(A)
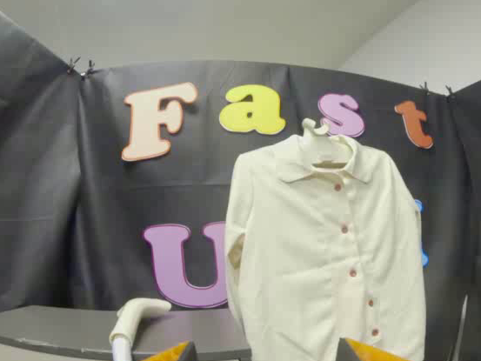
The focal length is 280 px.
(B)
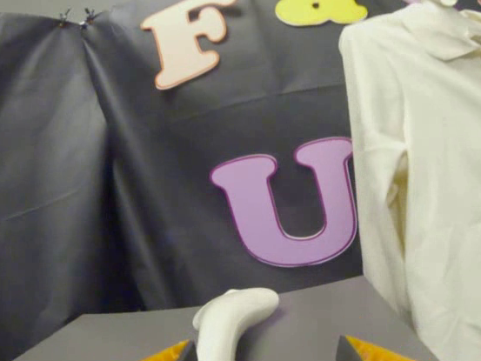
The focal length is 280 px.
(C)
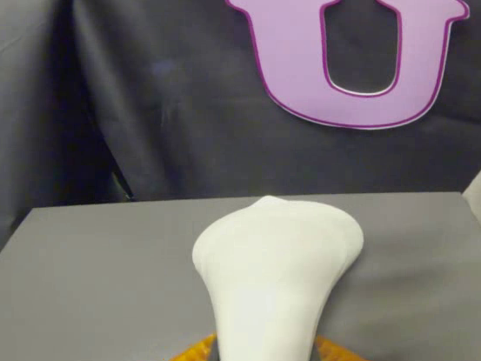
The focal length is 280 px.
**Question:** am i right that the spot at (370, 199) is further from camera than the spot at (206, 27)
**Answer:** No

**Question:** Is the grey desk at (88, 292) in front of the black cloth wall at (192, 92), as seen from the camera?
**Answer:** Yes

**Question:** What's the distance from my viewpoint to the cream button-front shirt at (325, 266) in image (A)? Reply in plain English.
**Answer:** Around 49.0 centimetres.

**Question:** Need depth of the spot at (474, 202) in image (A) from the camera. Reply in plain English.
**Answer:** Roughly 98.2 centimetres from the viewpoint.

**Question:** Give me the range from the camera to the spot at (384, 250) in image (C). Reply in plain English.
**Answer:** It's 19.1 centimetres away.

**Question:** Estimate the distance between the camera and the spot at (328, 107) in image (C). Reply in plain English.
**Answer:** I'd estimate 45.1 centimetres.

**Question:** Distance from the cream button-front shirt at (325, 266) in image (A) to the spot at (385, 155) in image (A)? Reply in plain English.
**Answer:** 35.8 centimetres

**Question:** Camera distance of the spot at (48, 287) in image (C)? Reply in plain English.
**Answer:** Its depth is about 22.0 centimetres.

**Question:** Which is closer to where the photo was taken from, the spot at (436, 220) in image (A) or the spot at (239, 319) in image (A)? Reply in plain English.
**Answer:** Closer: the spot at (239, 319) in image (A)

